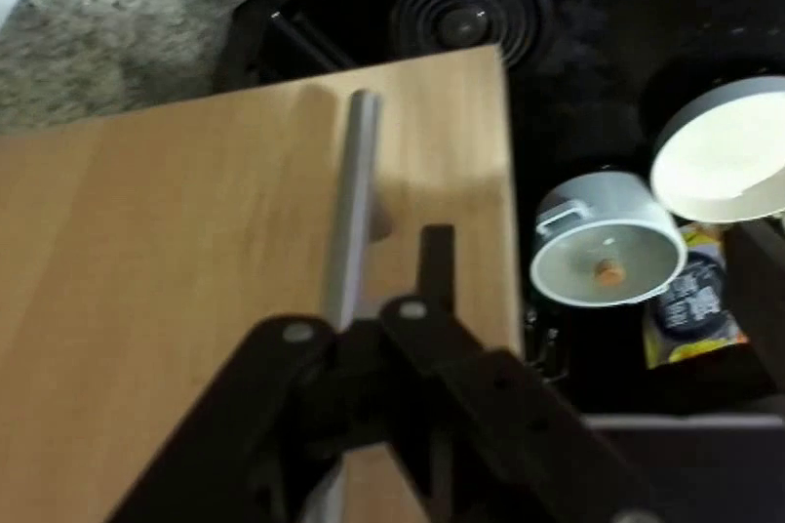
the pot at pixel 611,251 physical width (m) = 0.24
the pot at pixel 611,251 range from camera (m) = 1.20
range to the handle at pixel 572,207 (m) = 1.14
